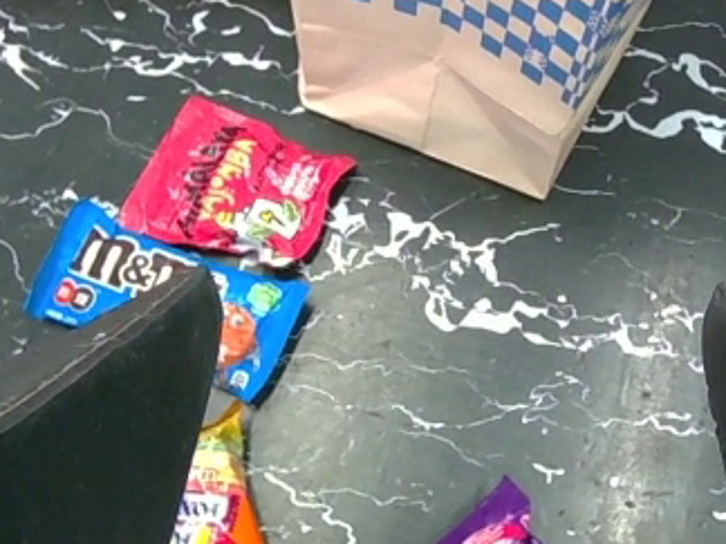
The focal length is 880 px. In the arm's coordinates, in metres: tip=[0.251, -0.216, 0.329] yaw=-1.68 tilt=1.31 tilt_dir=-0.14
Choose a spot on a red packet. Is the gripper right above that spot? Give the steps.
Red packet: at (227, 186)
Spot straight below the gripper: (398, 496)
Gap right in the image ≈ -0.100 m
Gap up in the image ≈ 0.157 m
Image right, in the arm's axes = (cos(yaw), sin(yaw)) = (cos(-1.68), sin(-1.68)) = (-0.109, -0.994)
Image up, in the arm's axes = (-sin(yaw), cos(yaw)) = (0.994, -0.109)
Move = gap right × image right + gap up × image up = -0.100 × (-0.109, -0.994) + 0.157 × (0.994, -0.109) = (0.167, 0.082) m
Target = tip + move = (0.251, -0.216) + (0.167, 0.082) = (0.418, -0.134) m
Distance to move = √(0.167² + 0.082²) = 0.186 m
Lined up (within 0.02 m)? 0.186 ≥ 0.02, so no
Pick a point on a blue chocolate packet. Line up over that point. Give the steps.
Blue chocolate packet: at (97, 265)
Spot straight below the gripper: (398, 496)
Gap right in the image ≈ -0.159 m
Gap up in the image ≈ 0.107 m
Image right, in the arm's axes = (cos(yaw), sin(yaw)) = (cos(-1.68), sin(-1.68)) = (-0.109, -0.994)
Image up, in the arm's axes = (-sin(yaw), cos(yaw)) = (0.994, -0.109)
Move = gap right × image right + gap up × image up = -0.159 × (-0.109, -0.994) + 0.107 × (0.994, -0.109) = (0.124, 0.146) m
Target = tip + move = (0.251, -0.216) + (0.124, 0.146) = (0.375, -0.070) m
Distance to move = √(0.124² + 0.146²) = 0.192 m
Lined up to begin with (within 0.02 m)? 0.192 ≥ 0.02, so no
